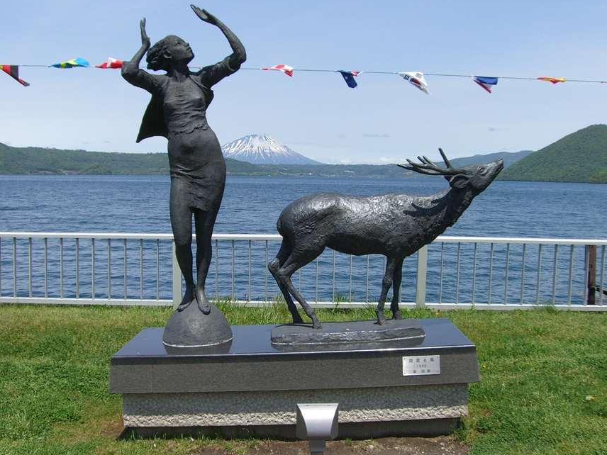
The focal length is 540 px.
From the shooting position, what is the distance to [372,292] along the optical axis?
1518 centimetres

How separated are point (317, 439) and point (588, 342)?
5.20 meters

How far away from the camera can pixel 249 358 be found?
4.34 meters

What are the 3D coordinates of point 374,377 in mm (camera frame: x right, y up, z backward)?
(576, -1224, -4433)

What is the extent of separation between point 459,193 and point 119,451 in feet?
11.6

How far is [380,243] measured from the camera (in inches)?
186

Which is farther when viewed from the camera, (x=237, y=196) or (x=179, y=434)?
(x=237, y=196)

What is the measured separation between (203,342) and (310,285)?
11297mm

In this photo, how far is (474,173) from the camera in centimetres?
470

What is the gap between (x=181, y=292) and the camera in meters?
8.10

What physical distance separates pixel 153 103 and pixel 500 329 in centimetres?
524

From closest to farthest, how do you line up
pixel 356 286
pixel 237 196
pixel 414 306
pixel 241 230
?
pixel 414 306, pixel 356 286, pixel 241 230, pixel 237 196

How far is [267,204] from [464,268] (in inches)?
1179

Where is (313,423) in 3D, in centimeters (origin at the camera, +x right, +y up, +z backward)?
(5, -100, -277)

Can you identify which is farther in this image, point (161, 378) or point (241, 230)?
point (241, 230)

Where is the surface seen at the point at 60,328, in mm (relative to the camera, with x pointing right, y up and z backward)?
(-3190, -1327, -7158)

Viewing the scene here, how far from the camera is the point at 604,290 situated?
9.61 m

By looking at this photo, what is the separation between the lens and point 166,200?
5617 cm

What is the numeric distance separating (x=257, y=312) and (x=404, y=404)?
3287mm

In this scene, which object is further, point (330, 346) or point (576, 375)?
point (576, 375)

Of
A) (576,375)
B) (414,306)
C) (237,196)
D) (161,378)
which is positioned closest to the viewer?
(161,378)

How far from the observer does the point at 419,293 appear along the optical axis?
808 cm

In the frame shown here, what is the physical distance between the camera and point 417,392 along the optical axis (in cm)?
454
